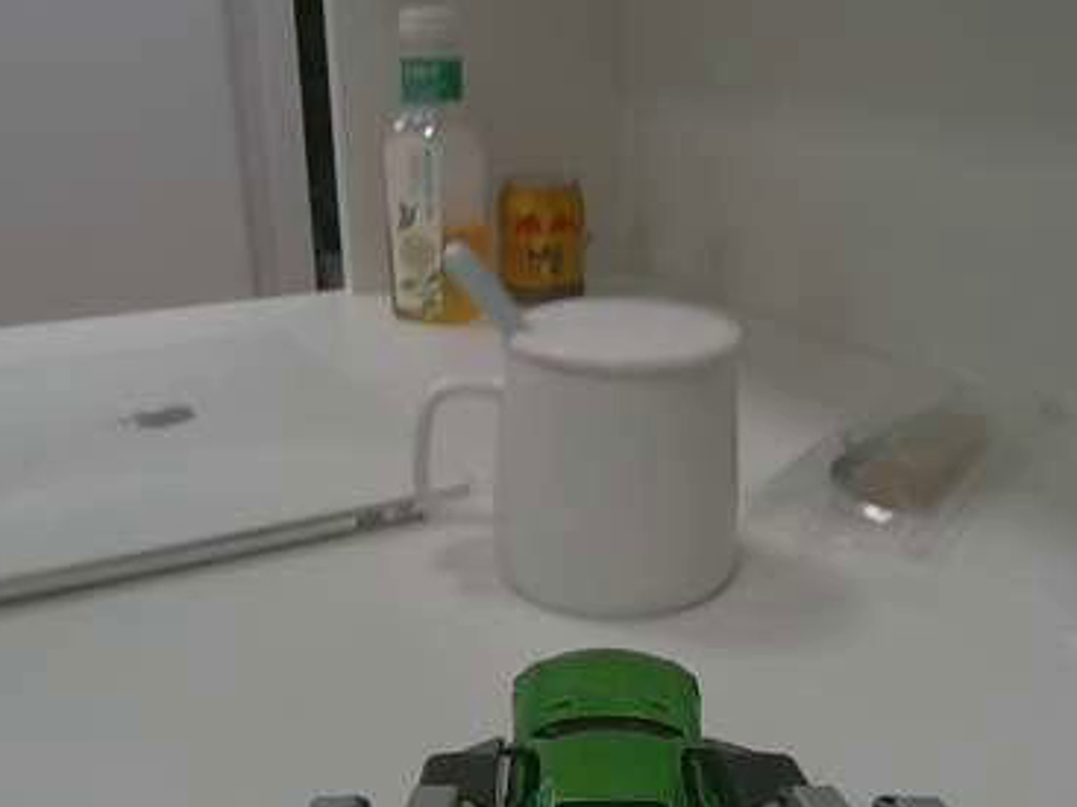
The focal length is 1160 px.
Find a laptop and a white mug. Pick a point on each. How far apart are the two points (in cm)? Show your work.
Laptop: at (154, 473), depth ≈ 51.1 cm
White mug: at (617, 456), depth ≈ 39.1 cm
Gap in the image plane ≈ 19.9 cm
Depth gap = 51.1 - 39.1 = 12.0 cm
Straight-line distance = √(gap in the image plane² + depth gap²) = √(19.9² + 12.0²) = 23.2 cm
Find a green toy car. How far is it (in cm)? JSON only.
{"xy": [617, 764], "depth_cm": 19.8}
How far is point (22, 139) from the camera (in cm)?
216.2
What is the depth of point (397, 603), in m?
0.424
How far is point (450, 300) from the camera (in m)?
0.800
